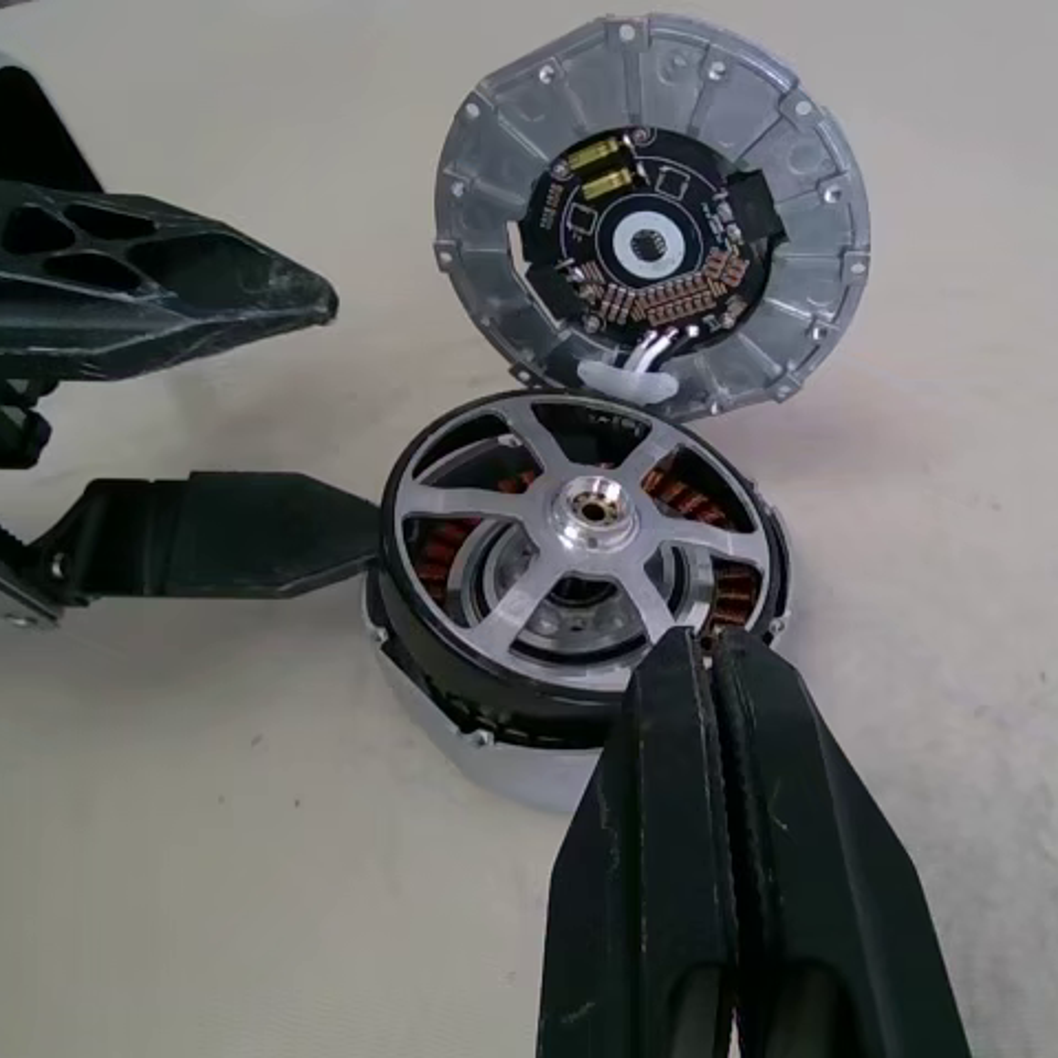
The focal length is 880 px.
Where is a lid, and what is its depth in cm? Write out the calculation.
Pixel: (653, 232)
Opposite edges: (442, 162), (867, 262)
Size in the image = sqrt((867 - 442)^2 + (262 - 162)^2) = 437 px
Physical size ≈ 7.8 cm
Depth = focal length * physical size / size in the image = 880 * 7.8 / 437 = 15.7 cm
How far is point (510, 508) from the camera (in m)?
0.165
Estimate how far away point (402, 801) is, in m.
0.169
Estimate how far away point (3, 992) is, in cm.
14.8
